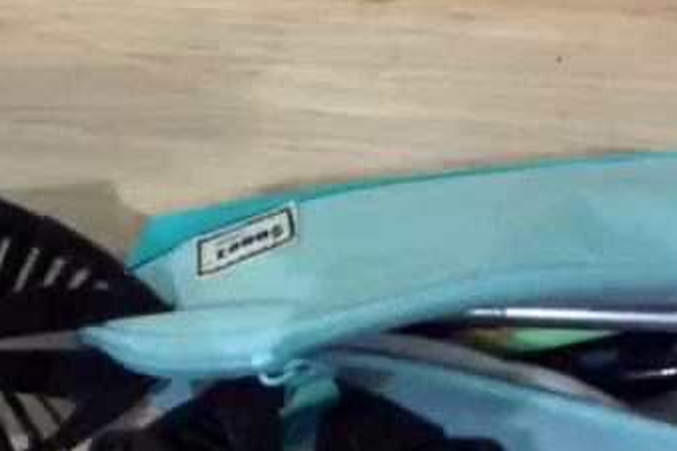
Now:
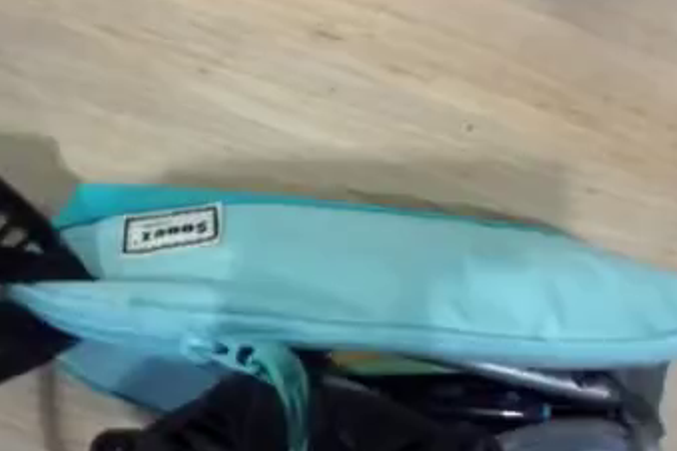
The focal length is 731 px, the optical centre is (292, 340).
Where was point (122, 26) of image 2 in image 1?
[162, 49]
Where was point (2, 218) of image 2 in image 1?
[62, 261]
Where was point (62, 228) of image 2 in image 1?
[136, 266]
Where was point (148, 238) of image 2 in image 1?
[223, 255]
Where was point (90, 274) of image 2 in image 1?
[165, 304]
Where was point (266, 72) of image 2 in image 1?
[320, 57]
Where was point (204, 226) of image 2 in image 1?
[279, 229]
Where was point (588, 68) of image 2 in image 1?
out of view
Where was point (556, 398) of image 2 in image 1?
out of view
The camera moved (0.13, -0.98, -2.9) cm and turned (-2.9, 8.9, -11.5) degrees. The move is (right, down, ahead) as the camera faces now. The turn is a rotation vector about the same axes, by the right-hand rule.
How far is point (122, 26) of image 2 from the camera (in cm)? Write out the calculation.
In image 1: (162, 49)
Lens distortion: small
With the camera's turn undone = (162, 49) rotated by (2.9, -8.9, 11.5) degrees = (106, -39)
Shift in y = -39 - 26 = -65 px
Pixels from centre = -39 - 340 = -379 px
Depth = (focal length * move down - pixels from centre * move ahead) / shift = (731 * (-0.98) - (-379) * (-2.9)) / (-65) = (-716.38 - 1099.1) / (-65) = -1815.48 / (-65) = 27.9 cm
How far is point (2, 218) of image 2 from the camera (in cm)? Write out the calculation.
In image 1: (62, 261)
Lens distortion: small
With the camera's turn undone = (62, 261) rotated by (2.9, -8.9, 11.5) degrees = (-46, 158)
Shift in y = 158 - 218 = -60 px
Pixels from centre = 158 - 340 = -182 px
Depth = (focal length * move down - pixels from centre * move ahead) / shift = (731 * (-0.98) - (-182) * (-2.9)) / (-60) = (-716.38 - 527.8) / (-60) = -1244.18 / (-60) = 20.7 cm
